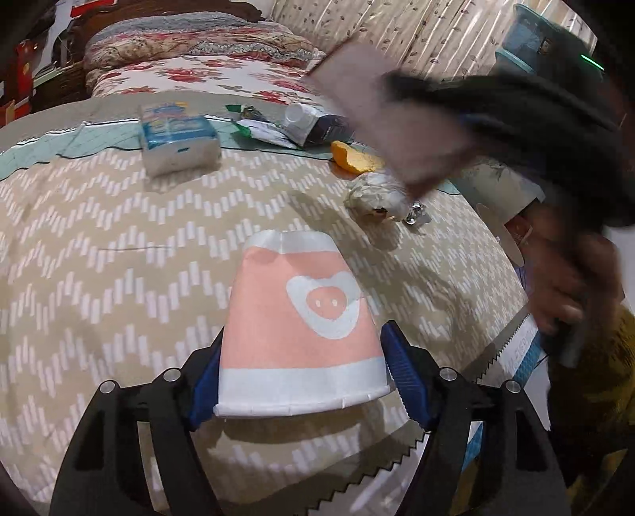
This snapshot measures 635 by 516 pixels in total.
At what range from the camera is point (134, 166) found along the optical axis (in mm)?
152

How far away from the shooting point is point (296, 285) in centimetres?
11.5

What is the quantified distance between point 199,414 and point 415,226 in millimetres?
280

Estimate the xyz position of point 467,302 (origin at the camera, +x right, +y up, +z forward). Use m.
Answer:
(0.176, -0.040, 0.232)

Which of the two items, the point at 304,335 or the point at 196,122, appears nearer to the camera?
the point at 304,335

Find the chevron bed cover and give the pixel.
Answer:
(99, 278)

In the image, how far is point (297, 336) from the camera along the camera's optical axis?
0.329 feet

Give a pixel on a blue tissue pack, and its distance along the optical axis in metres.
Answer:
(178, 137), 0.145 metres

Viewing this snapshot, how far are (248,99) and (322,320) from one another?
436mm

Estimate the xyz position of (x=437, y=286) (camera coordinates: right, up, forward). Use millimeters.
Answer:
(127, -20, 223)

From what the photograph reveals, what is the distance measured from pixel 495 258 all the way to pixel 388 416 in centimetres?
39.0

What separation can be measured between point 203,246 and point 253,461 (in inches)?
4.97

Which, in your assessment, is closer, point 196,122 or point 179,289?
point 179,289

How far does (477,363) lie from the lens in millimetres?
187

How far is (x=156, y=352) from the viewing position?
95 millimetres

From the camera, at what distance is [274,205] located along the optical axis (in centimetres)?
19.4

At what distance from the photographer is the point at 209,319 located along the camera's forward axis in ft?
0.390

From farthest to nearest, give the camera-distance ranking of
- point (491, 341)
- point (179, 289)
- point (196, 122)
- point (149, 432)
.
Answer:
point (491, 341) > point (196, 122) > point (179, 289) > point (149, 432)

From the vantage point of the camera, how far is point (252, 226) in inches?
6.71

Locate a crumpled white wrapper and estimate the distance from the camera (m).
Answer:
(377, 195), 0.203 m
